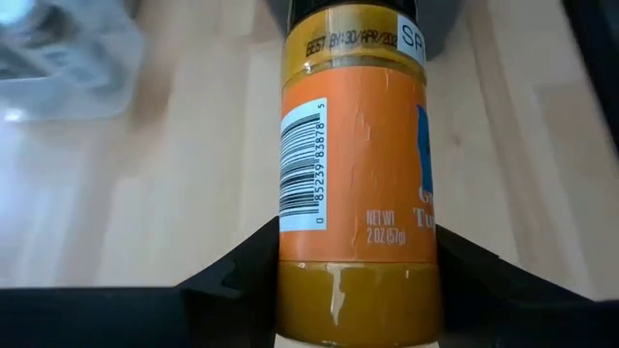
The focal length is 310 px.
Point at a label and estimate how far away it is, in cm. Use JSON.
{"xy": [364, 222], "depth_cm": 7.0}
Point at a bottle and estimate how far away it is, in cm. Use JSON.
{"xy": [360, 290], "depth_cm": 6.6}
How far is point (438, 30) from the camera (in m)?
0.29
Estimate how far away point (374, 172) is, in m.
0.07
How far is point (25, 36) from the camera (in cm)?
29.1
